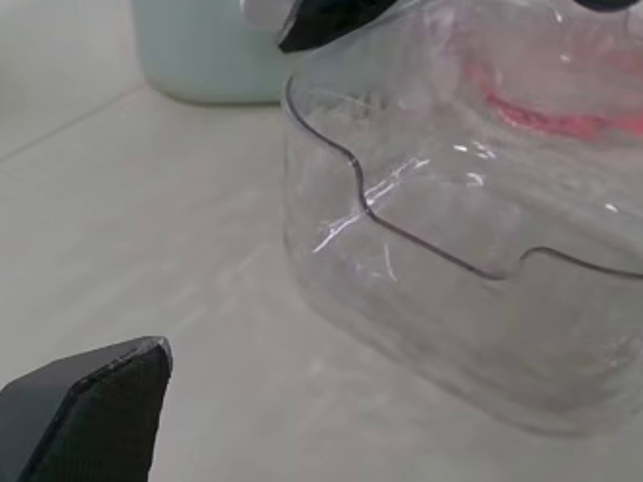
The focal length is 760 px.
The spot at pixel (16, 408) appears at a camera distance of 7.3 centimeters.
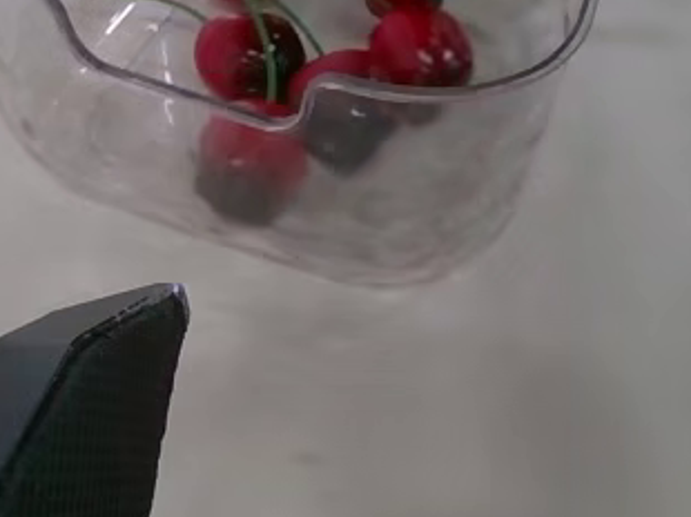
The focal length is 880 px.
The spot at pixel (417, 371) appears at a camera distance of 22.0 centimeters.
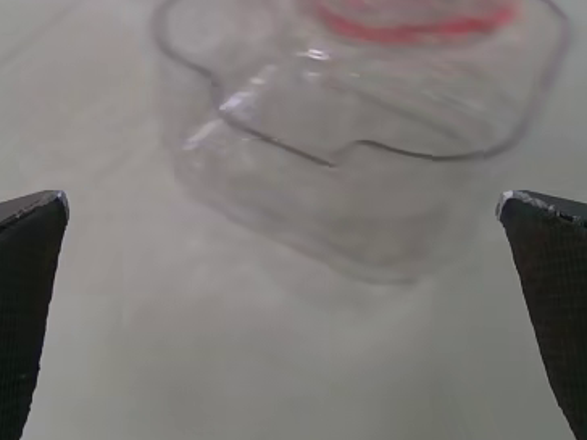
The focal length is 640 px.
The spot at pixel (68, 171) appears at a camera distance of 29.3 centimeters.
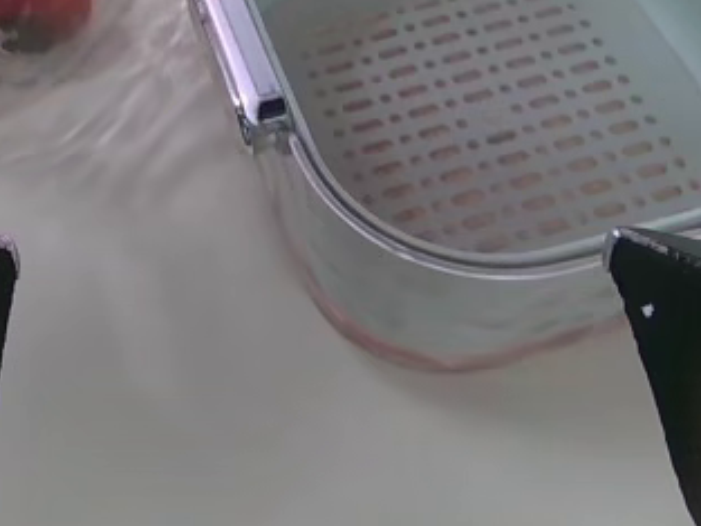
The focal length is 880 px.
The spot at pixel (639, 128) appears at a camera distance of 27.5 centimeters.
